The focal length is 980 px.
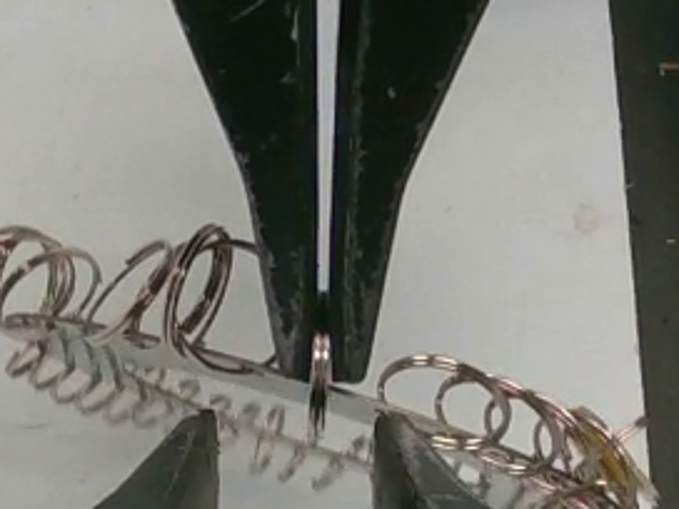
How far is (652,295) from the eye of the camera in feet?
1.208

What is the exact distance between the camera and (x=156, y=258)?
379mm

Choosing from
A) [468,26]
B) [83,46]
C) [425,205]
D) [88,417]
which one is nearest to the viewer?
[468,26]

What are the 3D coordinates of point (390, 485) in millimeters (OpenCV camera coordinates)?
(7, 30, 125)

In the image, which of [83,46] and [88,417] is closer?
[88,417]

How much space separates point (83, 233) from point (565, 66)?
208 mm

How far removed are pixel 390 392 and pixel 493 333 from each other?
0.145 ft

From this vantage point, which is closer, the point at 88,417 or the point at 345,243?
the point at 345,243

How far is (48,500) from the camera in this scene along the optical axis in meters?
0.342

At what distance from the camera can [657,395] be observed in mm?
350

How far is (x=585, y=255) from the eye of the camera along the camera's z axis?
0.372m

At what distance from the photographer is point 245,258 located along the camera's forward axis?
14.93 inches

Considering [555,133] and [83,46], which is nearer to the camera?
[555,133]

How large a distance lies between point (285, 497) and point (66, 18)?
9.27 inches

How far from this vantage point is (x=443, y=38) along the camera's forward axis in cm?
11.2

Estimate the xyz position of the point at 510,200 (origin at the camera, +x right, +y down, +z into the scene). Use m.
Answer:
(0.066, -0.020, 0.383)

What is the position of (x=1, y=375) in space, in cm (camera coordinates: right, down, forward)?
(-12.9, 4.6, 36.5)

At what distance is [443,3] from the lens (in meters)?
0.109

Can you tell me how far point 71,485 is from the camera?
34.4 cm

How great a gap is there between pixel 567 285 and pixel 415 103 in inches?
10.34

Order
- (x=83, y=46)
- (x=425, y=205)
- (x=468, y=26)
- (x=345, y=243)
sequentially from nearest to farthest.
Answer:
1. (x=468, y=26)
2. (x=345, y=243)
3. (x=425, y=205)
4. (x=83, y=46)

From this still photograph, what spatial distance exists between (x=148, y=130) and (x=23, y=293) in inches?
3.33

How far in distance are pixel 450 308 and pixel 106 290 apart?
13.0 cm
